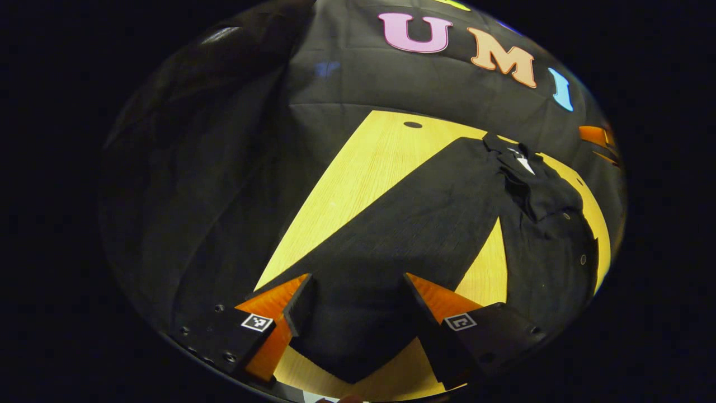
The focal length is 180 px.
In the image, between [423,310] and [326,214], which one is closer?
[423,310]

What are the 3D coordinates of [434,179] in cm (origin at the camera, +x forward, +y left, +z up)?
(23.9, -11.2, 3.9)

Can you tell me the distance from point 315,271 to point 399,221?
0.338ft

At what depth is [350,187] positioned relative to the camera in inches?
9.00

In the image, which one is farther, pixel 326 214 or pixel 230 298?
pixel 230 298

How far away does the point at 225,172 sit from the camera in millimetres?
388

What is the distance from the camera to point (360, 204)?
206 millimetres

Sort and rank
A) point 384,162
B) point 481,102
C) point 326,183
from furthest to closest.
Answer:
1. point 481,102
2. point 384,162
3. point 326,183

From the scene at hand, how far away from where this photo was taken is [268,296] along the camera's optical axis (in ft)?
0.30

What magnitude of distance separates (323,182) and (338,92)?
0.65 metres

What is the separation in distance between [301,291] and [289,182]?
0.81 metres

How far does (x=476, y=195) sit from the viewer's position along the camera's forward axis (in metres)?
0.21

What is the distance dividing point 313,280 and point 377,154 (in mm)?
243

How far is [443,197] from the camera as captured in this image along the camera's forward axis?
0.21 m

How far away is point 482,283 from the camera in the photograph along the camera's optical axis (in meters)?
0.12

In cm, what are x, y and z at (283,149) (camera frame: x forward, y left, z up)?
(73.2, 34.2, 28.5)

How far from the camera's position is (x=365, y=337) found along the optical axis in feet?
0.32

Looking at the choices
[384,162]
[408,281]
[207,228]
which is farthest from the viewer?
[207,228]

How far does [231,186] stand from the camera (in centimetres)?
42.9

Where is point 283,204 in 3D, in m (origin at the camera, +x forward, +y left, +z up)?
(0.799, 0.356, -0.005)

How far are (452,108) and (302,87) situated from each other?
66.3 centimetres

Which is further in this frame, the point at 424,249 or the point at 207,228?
the point at 207,228

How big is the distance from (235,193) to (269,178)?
0.707 feet
